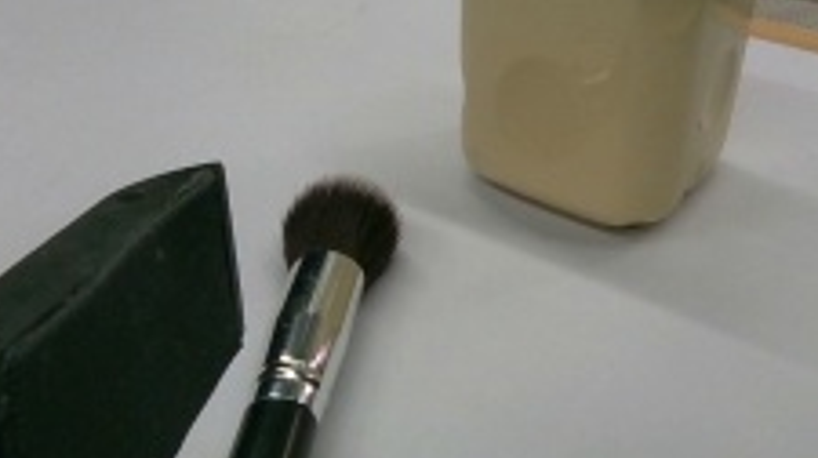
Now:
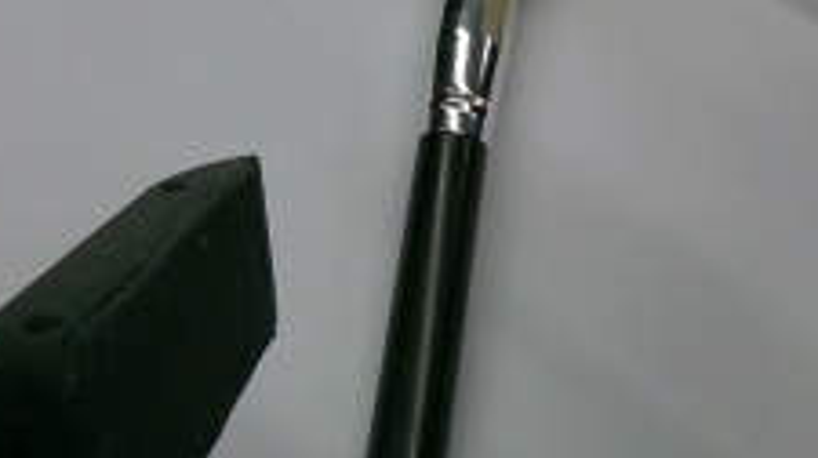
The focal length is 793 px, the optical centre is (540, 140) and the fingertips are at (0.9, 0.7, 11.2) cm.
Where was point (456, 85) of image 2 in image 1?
[289, 355]
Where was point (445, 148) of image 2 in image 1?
[270, 418]
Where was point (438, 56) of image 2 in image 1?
[274, 334]
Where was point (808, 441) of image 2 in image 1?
out of view
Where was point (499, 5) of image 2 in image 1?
[341, 296]
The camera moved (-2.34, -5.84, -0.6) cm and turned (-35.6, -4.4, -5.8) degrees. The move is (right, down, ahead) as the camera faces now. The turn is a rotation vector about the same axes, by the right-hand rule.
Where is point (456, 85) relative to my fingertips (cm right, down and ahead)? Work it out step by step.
Match in image 1: (289, 355)
Lens distortion: small
With the camera's turn undone = (289, 355) rotated by (35.6, 4.4, 5.8) degrees = (353, -179)
Shift in y = -179 - 85 = -264 px
Pixels from centre = -179 - 140 = -319 px
Depth = (focal length · move down - pixels from centre · move ahead) / shift = (793 · (-5.84) - (-319) · (-0.6)) / (-264) = (-4631.12 - 191.4) / (-264) = -4822.52 / (-264) = 18.3 cm
Right of the camera = (x - centre x) · depth / focal length = (456 - 540) · 18.3 / 793 = -1.9 cm
Down from the camera = (y - centre y) · depth / focal length = (85 - 140) · 18.3 / 793 = -1.3 cm
Offset = (right, down, depth) - fingertips = (-1.9, -1.3, 18.3) - (0.9, 0.7, 11.2) = (-2.8, -2.0, 7.1) cm
Between the fingers? no
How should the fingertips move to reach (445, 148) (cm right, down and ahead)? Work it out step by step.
Match in image 1: (270, 418)
Lens distortion: small
With the camera's turn undone = (270, 418) rotated by (35.6, 4.4, 5.8) degrees = (339, -117)
Shift in y = -117 - 148 = -265 px
Pixels from centre = -117 - 140 = -257 px
Depth = (focal length · move down - pixels from centre · move ahead) / shift = (793 · (-5.84) - (-257) · (-0.6)) / (-265) = (-4631.12 - 154.2) / (-265) = -4785.32 / (-265) = 18.1 cm
Right of the camera = (x - centre x) · depth / focal length = (445 - 540) · 18.1 / 793 = -2.2 cm
Down from the camera = (y - centre y) · depth / focal length = (148 - 140) · 18.1 / 793 = 0.2 cm
Offset = (right, down, depth) - fingertips = (-2.2, 0.2, 18.1) - (0.9, 0.7, 11.2) = (-3.1, -0.5, 6.9) cm
Between the fingers? no
